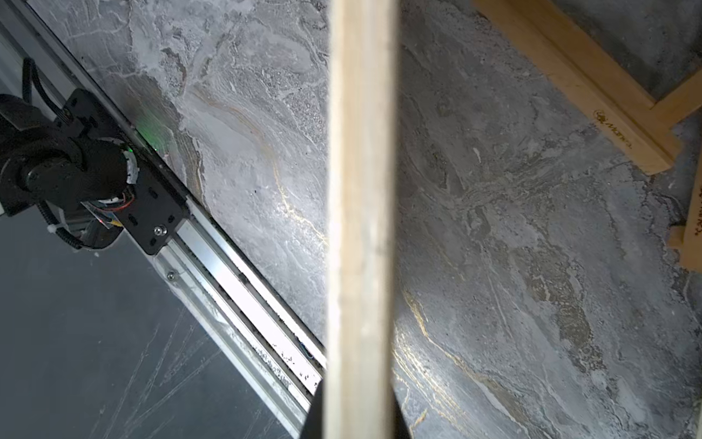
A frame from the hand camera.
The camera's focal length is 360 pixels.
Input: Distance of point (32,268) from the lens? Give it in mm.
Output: Its depth is about 464 mm.
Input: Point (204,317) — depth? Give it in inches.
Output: I'd estimate 16.4 in.
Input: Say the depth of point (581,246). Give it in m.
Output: Its depth is about 0.325 m.
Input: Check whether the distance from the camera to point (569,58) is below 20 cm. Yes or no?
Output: No
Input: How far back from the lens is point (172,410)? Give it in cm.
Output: Around 43.7 cm.
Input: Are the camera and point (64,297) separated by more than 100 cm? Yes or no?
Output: No
